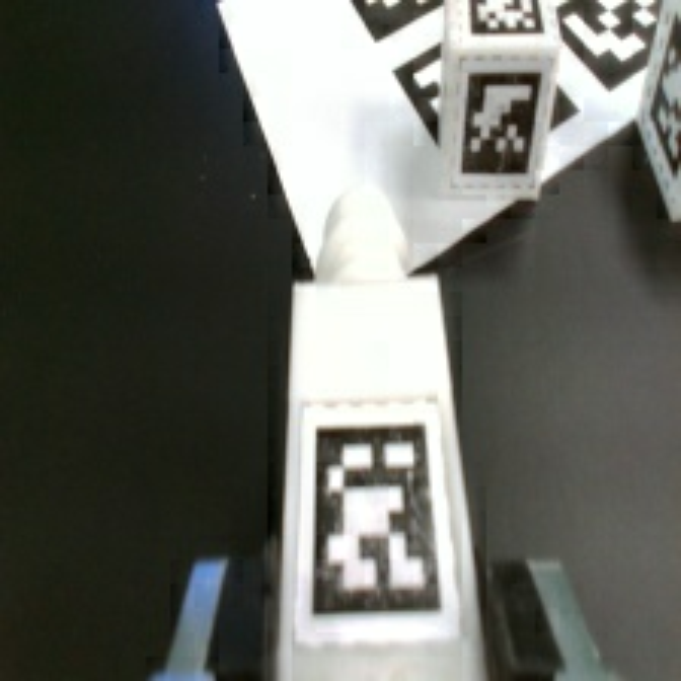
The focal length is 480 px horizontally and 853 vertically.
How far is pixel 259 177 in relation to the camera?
0.17 metres

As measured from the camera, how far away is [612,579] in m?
0.10

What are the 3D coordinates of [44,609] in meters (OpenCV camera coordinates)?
(-0.069, 0.036, 0.111)

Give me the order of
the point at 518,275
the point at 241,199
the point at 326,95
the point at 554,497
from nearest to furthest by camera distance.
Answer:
the point at 554,497 → the point at 518,275 → the point at 241,199 → the point at 326,95

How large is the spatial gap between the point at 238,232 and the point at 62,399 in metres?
0.06

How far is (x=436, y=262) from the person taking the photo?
0.14 metres

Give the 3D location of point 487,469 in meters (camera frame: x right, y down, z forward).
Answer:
(0.035, 0.018, 0.116)

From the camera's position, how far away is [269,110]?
0.602 feet

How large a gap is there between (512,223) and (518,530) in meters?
0.06

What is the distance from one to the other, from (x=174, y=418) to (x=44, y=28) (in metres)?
0.16

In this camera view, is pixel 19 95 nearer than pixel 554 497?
No

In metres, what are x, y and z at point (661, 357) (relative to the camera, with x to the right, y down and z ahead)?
(0.082, 0.003, 0.125)

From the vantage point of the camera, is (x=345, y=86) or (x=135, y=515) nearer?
(x=135, y=515)

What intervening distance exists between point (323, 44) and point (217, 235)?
0.07m

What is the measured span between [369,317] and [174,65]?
5.98 inches

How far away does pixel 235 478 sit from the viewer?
12.1 cm

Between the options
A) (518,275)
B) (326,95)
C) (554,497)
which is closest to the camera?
(554,497)

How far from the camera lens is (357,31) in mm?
201

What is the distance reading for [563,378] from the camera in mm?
125

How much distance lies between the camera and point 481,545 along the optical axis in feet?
0.36

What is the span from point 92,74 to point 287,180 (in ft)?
0.33

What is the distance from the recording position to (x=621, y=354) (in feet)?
0.42

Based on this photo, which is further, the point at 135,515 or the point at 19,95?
the point at 19,95
